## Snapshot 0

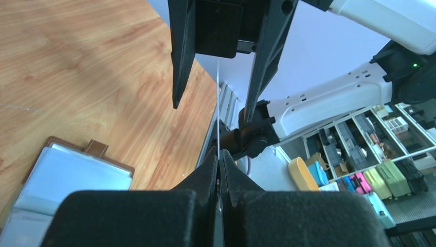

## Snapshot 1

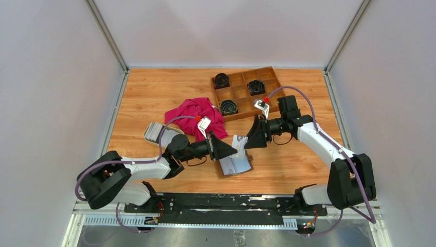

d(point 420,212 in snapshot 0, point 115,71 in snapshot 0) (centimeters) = 431.6
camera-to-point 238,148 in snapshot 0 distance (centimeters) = 44.4
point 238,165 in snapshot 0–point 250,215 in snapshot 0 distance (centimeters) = 52.0
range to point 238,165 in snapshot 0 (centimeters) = 54.4
